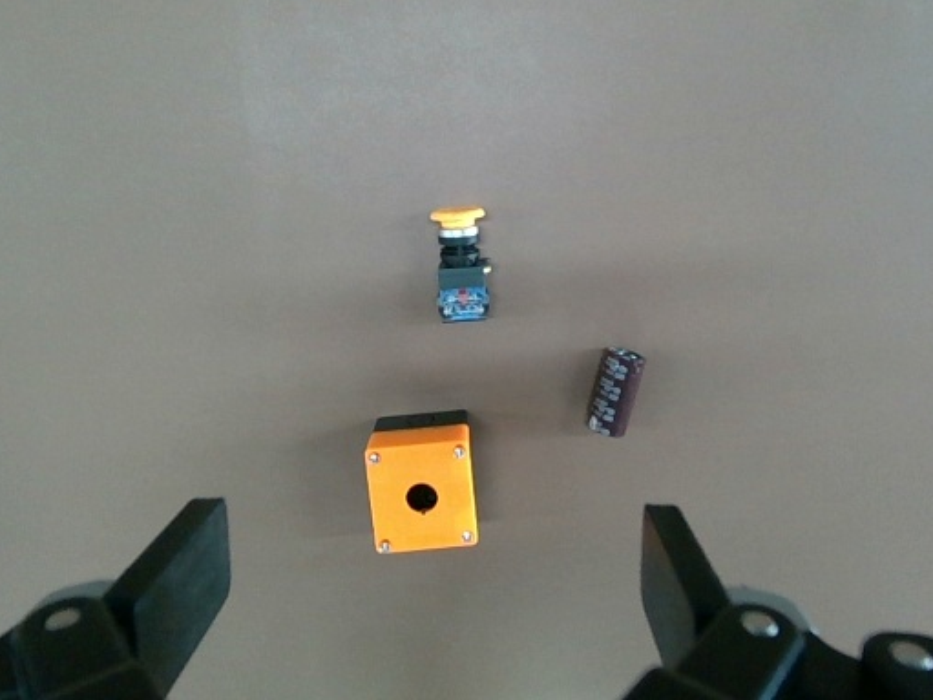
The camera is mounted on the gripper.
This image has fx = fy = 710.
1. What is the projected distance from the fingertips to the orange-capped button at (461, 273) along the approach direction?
roughly 34.1 centimetres
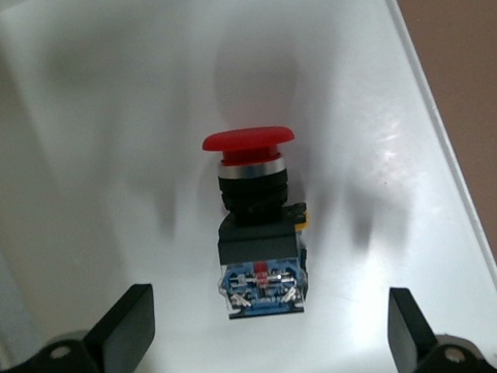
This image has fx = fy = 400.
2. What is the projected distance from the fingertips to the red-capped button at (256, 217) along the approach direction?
roughly 1.6 centimetres
